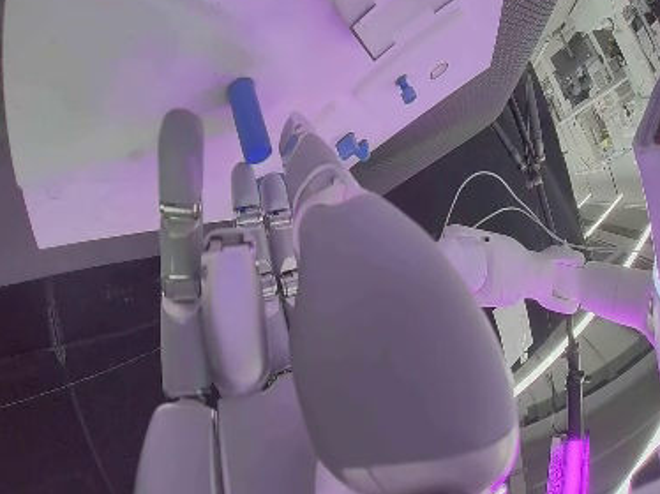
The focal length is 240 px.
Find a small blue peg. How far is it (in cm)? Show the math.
Location: (249, 120)
Endpoints: (238, 78), (260, 163)
Apparent size = √((260 − 238)² + (163 − 78)²) = 88 px
Real size ≈ 4.5 cm
Distance from the camera = focal length × real size ÷ apparent size = 240 × 4.5 ÷ 88 = 12.3 cm
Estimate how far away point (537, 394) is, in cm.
195.4
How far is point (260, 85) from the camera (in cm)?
14.4
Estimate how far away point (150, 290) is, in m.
0.608
